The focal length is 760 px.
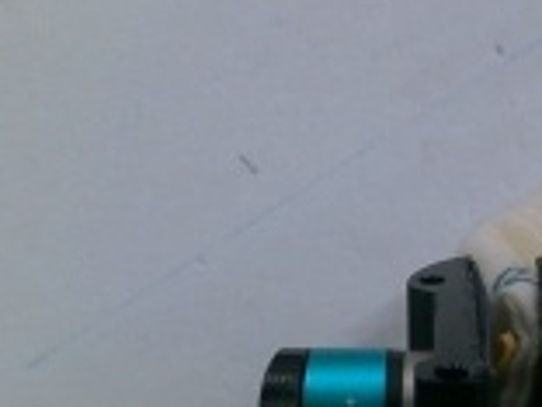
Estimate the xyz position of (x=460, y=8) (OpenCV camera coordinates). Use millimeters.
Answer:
(46, -47, 183)

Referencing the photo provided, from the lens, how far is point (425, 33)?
0.582 ft

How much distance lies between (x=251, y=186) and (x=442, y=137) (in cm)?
4.1

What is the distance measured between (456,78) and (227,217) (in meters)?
0.061

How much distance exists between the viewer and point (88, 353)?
0.132 metres

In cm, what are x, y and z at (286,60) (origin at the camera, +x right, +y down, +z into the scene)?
(0.4, -3.1, 17.5)

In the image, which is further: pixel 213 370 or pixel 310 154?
pixel 310 154

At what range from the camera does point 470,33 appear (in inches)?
6.95

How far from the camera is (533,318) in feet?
0.298

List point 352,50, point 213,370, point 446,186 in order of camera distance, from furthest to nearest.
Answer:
point 352,50 → point 446,186 → point 213,370

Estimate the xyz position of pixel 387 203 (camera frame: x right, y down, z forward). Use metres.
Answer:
(0.023, 0.000, 0.147)

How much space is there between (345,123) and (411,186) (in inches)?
0.84

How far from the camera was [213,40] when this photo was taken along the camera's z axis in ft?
0.592

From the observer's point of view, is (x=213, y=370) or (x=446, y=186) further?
(x=446, y=186)

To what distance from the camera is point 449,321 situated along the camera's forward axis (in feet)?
0.277

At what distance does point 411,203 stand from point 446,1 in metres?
0.064

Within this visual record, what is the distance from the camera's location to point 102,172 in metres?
0.158

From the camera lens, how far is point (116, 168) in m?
0.158

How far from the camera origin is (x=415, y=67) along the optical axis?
170mm

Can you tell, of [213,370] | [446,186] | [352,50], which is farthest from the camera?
[352,50]

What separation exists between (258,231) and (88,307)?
3.2 centimetres
